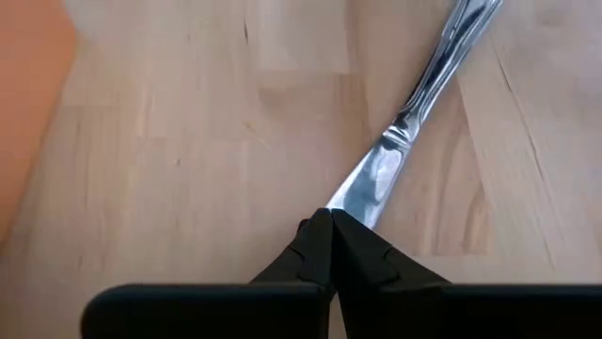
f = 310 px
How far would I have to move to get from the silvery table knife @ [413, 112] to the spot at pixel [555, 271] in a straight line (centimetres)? 8.3 cm or so.
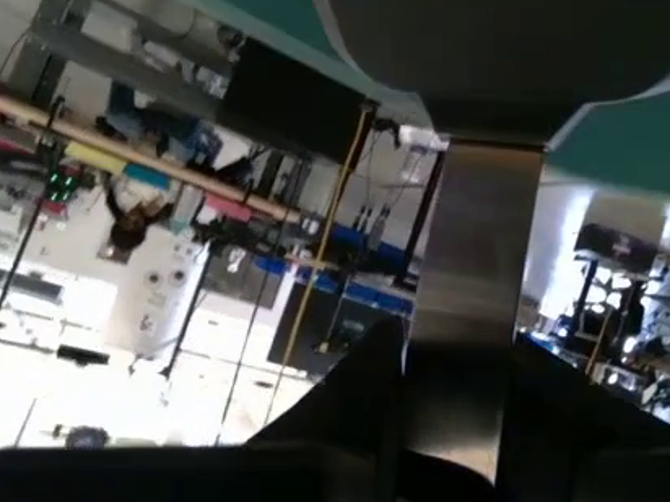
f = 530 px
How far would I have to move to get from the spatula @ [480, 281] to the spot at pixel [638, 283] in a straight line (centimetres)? 423.2 cm or so.
